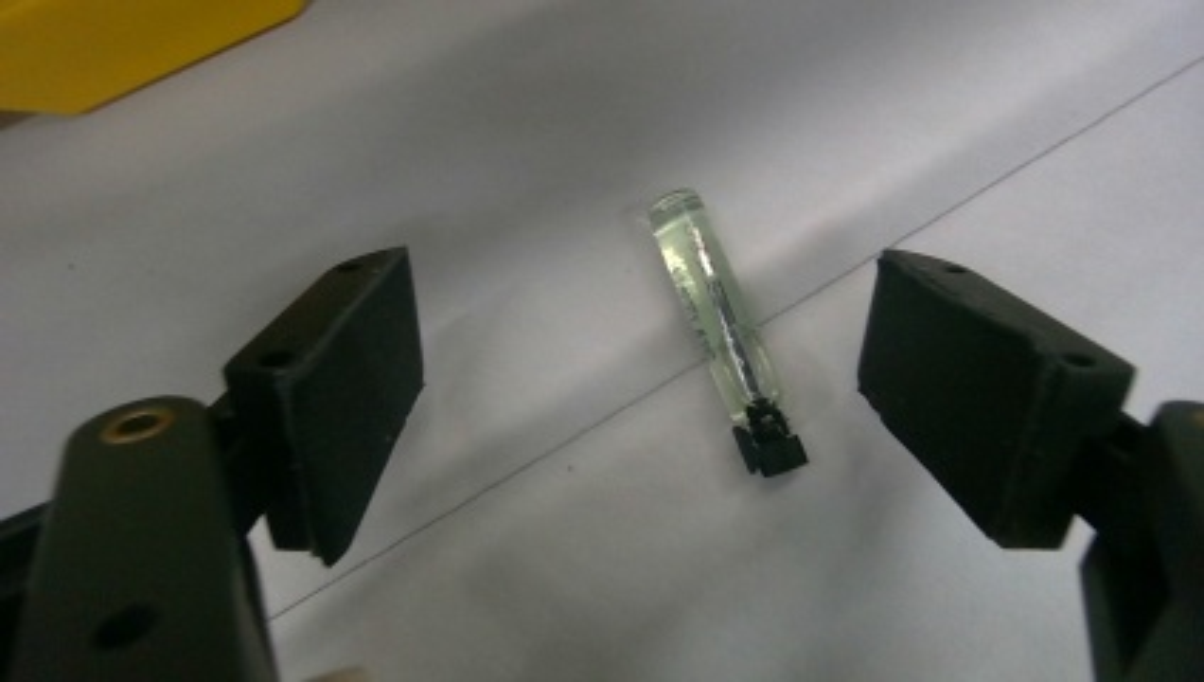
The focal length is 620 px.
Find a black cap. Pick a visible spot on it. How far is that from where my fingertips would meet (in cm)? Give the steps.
Where the fingertips would meet: at (629, 314), depth ≈ 10.8 cm
Black cap: at (770, 444), depth ≈ 10.1 cm
Ahead = object depth - fingertip depth = 10.1 - 10.8 = -0.7 cm
Right of the fingertips ≈ 2.3 cm
Down from the fingertips ≈ 2.2 cm
Straight-line distance = sqrt(ahead^2 + right^2 + down^2) = sqrt((-0.7)^2 + 2.3^2 + 2.2^2) = 3.3 cm
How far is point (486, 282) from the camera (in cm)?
11.5
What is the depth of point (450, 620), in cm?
10.0
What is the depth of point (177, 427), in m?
0.065
